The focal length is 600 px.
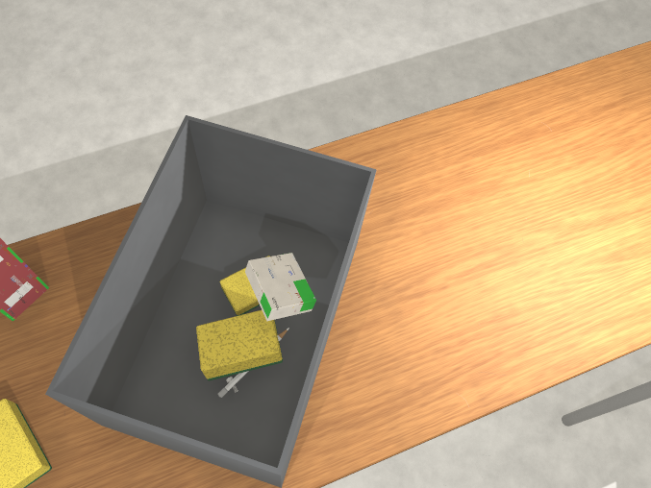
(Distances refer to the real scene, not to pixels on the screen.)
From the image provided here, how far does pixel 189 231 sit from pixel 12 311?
279 mm

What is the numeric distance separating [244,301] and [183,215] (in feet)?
0.509

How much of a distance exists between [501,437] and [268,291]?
95.7 centimetres

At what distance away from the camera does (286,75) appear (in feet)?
6.384

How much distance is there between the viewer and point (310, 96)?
191.6cm

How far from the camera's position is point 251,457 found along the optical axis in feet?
2.681

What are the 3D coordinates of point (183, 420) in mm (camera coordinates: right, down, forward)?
(-197, 244, 832)

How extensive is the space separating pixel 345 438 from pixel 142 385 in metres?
0.294

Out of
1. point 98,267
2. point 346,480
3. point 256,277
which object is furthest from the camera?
point 346,480

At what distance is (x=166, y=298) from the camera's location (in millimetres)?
904

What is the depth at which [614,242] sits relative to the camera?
0.996 meters

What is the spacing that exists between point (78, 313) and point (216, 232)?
239 mm

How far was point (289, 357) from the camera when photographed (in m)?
0.878

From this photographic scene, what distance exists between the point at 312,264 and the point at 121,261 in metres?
0.324

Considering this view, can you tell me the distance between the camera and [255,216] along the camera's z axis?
97.1 centimetres

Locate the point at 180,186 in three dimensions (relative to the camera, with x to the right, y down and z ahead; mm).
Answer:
(-202, -79, 832)

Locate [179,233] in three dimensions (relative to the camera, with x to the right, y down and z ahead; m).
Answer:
(-0.217, -0.015, 0.890)

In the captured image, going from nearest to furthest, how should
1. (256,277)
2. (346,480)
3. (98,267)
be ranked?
(256,277), (98,267), (346,480)

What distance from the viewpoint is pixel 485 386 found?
2.895 ft

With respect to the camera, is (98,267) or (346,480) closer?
(98,267)

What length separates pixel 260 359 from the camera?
2.706 ft

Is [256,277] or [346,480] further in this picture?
[346,480]
